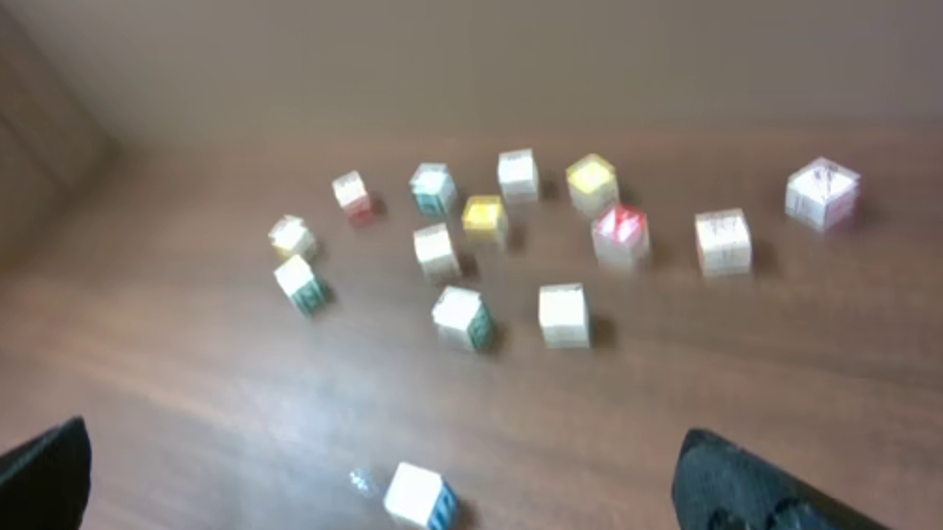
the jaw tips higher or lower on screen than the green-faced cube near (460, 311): lower
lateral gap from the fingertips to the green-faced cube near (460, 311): right by 6 cm
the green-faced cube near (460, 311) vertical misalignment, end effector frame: down by 17 cm
